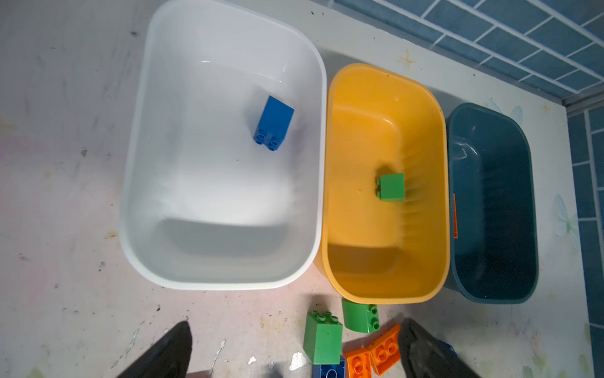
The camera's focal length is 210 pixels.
**If I'm looking through this camera, how far away is the spot at (x=117, y=255)?**
Roughly 20.6 cm.

**Compute the depth of the white tub @ (x=212, y=285) in camera coordinates.**
Close to 16.7 cm.

**Estimate how far the white tub @ (x=212, y=285) lies from the teal tub @ (x=496, y=299) in the physical scene.**
approx 33.2 cm

**Estimate how far from the lens the spot at (x=203, y=128) is.**
Its depth is about 23.8 cm.

